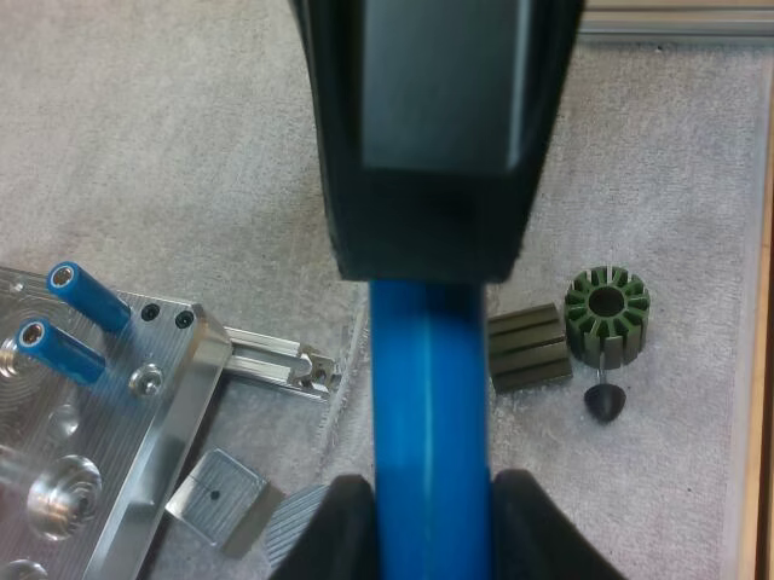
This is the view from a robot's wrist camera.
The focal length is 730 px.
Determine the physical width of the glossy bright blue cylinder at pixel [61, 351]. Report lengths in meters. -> 0.017 meters
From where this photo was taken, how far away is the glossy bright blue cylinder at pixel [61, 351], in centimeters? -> 35.8 centimeters
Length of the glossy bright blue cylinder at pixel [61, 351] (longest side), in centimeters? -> 4.8 centimeters
